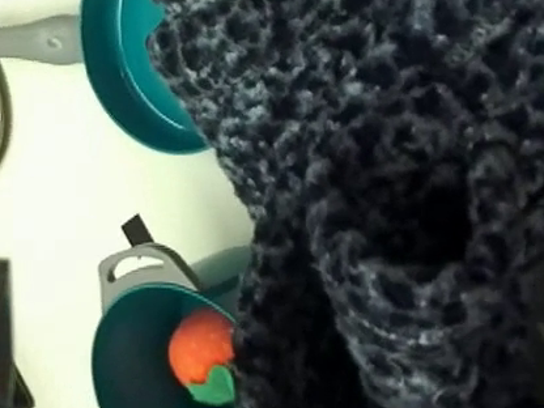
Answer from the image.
Report the depth value at the spot at pixel column 26, row 77. -> 52.4 cm
Estimate depth: the spot at pixel column 420, row 338. -> 26.2 cm
Please give distance of the spot at pixel column 420, row 338 from the spot at pixel column 386, row 311. -> 1.1 cm
